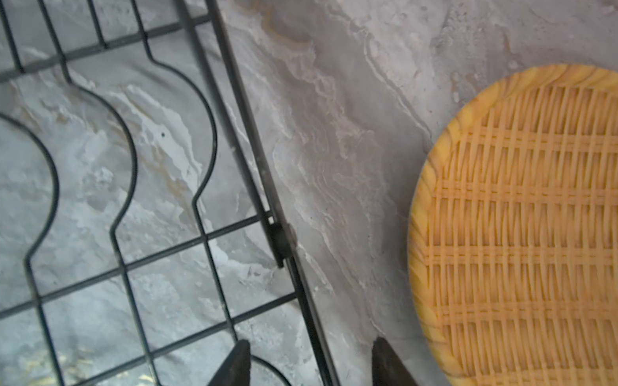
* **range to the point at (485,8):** 6.3 in.
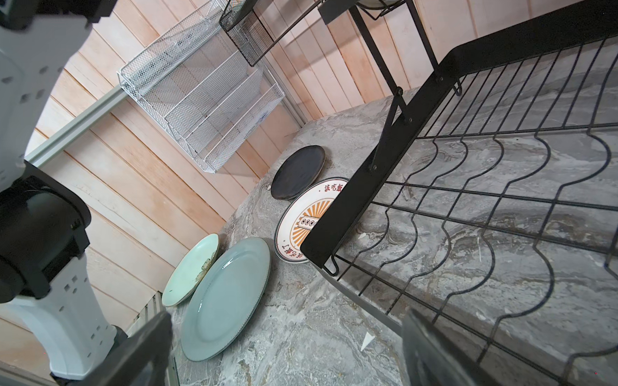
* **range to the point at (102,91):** 22.0 in.
